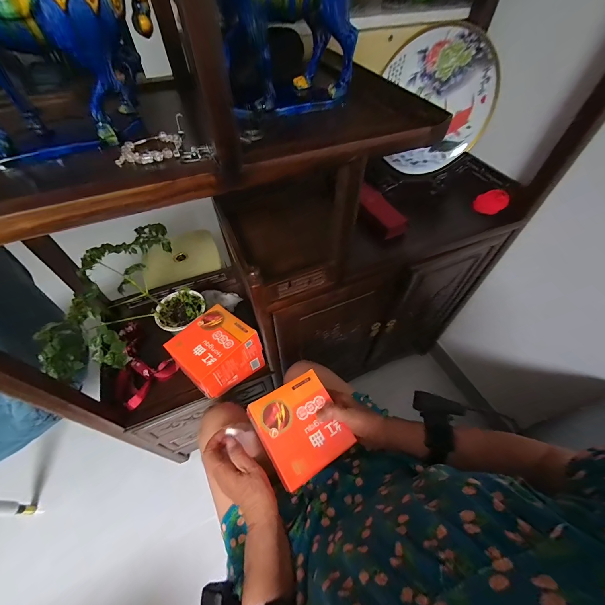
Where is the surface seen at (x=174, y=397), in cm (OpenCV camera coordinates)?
(-29.2, 21.8, 64.1)

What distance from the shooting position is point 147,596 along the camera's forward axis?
1122 mm

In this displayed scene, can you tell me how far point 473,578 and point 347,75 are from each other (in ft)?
1.739

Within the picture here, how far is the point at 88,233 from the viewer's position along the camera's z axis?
2.545 ft

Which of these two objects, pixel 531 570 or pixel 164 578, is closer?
pixel 531 570

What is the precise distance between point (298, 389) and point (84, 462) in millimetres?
1268

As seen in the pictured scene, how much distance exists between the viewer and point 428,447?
385mm

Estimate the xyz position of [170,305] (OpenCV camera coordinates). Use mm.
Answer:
(-292, 7, 618)

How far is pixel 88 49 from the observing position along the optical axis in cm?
27.1

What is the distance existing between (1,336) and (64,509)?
1.123m

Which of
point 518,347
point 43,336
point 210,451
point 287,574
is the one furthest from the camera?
point 518,347

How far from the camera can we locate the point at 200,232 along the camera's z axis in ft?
2.951

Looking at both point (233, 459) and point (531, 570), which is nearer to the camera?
point (531, 570)

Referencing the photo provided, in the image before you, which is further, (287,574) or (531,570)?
(287,574)

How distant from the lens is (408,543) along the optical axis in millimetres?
245

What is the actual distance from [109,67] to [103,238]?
63.0 centimetres

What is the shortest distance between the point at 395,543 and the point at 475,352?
82.1cm

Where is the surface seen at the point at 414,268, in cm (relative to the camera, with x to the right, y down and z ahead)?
(23.9, -7.4, 59.9)

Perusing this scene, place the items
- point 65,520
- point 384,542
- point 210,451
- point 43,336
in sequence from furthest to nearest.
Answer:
point 65,520 > point 43,336 > point 210,451 > point 384,542

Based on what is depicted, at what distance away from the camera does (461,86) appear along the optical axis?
1.747 ft

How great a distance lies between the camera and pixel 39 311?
62.5 centimetres

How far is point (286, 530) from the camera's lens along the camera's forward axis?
0.381 meters

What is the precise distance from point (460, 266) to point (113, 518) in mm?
1640
